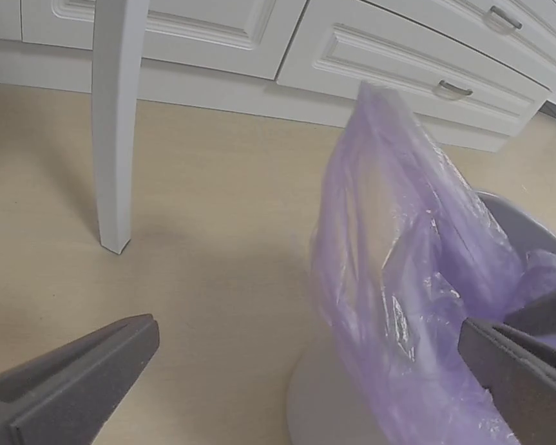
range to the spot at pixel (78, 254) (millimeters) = 343
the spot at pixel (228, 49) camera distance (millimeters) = 464
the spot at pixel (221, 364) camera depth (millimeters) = 331
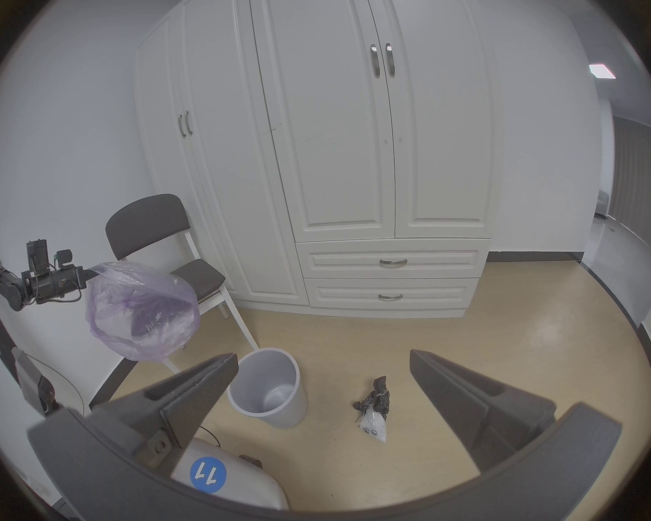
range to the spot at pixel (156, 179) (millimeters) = 732
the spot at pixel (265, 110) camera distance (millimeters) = 515
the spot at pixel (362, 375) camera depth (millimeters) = 664
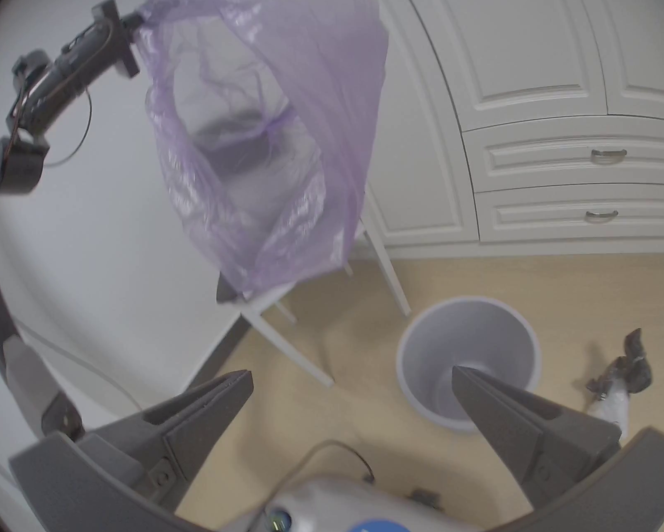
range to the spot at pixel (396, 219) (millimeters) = 754
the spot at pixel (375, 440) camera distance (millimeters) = 435
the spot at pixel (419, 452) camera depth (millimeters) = 364
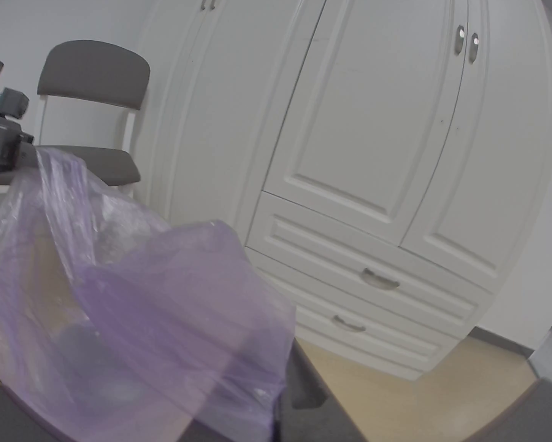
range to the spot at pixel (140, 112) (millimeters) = 633
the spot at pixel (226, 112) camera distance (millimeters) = 533
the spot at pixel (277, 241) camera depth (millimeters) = 572
